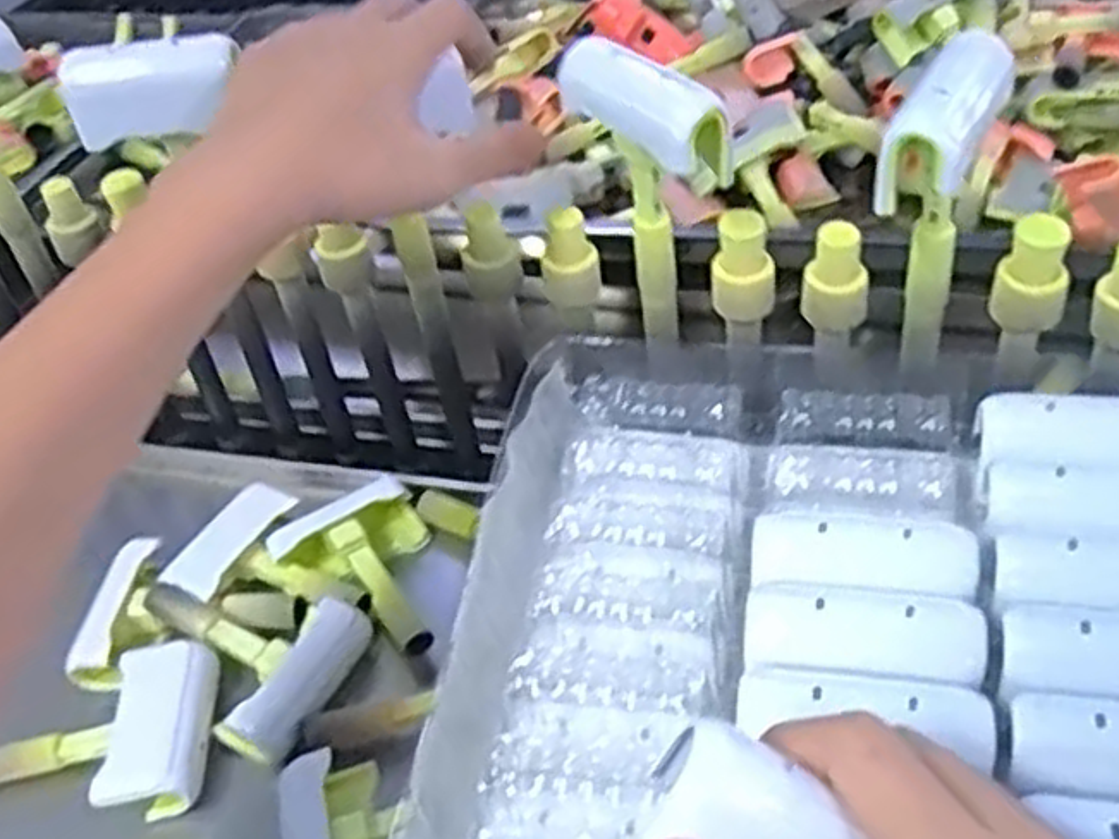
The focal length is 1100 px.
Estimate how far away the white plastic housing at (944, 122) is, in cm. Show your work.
Opposite edges: (986, 31), (885, 216)
Actual size ≈ 7.5 cm
Apparent size = √((986 − 885)² + (216 − 31)²) = 211 px
Depth = focal length × actual size / apparent size = 1100 × 7.5 / 211 = 39.1 cm
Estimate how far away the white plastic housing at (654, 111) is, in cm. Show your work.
Opposite edges: (558, 67), (730, 153)
Actual size ≈ 7.2 cm
Apparent size = √((730 − 558)² + (153 − 67)²) = 192 px
Depth = focal length × actual size / apparent size = 1100 × 7.2 / 192 = 41.2 cm
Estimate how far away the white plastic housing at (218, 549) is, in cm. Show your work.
Opposite edges: (274, 488), (182, 590)
Actual size ≈ 7.0 cm
Apparent size = √((274 − 182)² + (590 − 488)²) = 137 px
Depth = focal length × actual size / apparent size = 1100 × 7.0 / 137 = 56.2 cm
